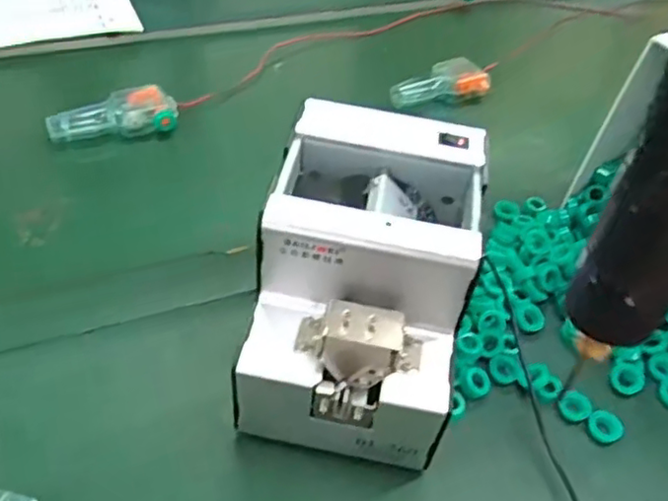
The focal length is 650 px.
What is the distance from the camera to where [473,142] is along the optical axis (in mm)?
422

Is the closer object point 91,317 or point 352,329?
point 352,329

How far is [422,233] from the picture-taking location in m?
0.36

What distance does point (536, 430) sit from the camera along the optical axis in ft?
1.43

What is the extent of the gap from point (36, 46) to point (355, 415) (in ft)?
2.11

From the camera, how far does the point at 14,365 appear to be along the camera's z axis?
43.6 centimetres

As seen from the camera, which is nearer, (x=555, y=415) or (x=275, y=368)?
(x=275, y=368)

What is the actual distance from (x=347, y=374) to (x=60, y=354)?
0.21 meters

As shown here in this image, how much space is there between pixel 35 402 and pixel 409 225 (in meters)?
0.28

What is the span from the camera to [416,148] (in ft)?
1.38

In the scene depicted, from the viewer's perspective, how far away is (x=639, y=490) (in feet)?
1.39

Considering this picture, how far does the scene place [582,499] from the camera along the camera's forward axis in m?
0.40

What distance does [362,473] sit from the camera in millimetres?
424

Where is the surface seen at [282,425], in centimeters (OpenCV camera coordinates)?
(-3.2, 10.8, 39.9)

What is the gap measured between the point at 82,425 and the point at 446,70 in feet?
1.82

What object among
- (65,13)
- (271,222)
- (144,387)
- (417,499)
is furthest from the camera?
(65,13)

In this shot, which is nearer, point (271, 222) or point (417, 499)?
point (271, 222)

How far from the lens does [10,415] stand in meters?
0.42

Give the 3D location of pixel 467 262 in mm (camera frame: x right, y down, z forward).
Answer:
(73, 7, 358)

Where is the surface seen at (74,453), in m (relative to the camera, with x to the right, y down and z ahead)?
(-0.173, 0.135, 0.433)

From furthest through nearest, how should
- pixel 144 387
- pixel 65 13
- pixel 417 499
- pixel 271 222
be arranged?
pixel 65 13 → pixel 144 387 → pixel 417 499 → pixel 271 222

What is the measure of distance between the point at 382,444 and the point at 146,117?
428mm

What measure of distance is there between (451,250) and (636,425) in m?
0.21
